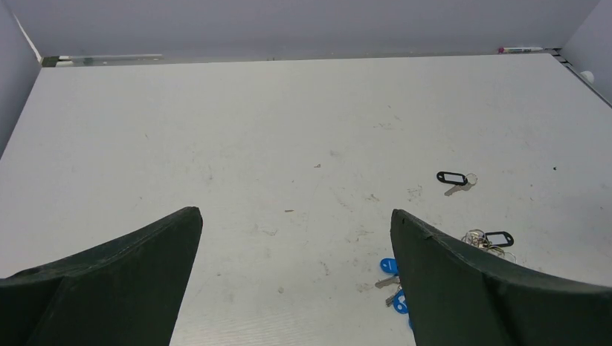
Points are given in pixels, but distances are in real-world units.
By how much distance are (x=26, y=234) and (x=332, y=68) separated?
56.2cm

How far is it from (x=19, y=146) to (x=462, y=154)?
2.269 ft

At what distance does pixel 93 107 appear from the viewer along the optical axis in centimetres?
53.1

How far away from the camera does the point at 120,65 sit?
0.601 metres

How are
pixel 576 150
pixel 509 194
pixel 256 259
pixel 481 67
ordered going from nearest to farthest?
pixel 256 259
pixel 509 194
pixel 576 150
pixel 481 67

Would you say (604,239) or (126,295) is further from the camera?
(604,239)

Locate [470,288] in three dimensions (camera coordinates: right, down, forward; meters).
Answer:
(0.039, 0.028, 0.076)

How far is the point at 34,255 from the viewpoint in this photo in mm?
374

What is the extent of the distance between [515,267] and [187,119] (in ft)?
1.736

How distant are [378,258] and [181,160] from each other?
31.4 cm

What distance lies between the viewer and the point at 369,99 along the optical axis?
2.004 ft

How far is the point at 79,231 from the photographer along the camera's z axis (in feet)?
1.304

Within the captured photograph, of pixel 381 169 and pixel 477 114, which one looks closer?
pixel 381 169

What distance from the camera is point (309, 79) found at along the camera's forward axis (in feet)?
2.075

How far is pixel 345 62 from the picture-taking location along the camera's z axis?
0.677m

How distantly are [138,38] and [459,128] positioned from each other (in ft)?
2.059

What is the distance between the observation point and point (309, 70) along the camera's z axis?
25.52 inches

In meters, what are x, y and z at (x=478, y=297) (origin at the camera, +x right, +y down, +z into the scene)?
(0.039, 0.028, 0.072)

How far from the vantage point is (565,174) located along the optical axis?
0.537 meters

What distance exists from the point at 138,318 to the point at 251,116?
0.481 m

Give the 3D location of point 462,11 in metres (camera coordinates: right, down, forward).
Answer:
(0.344, -0.354, 0.702)

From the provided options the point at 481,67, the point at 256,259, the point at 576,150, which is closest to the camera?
the point at 256,259

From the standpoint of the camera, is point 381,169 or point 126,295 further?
point 381,169
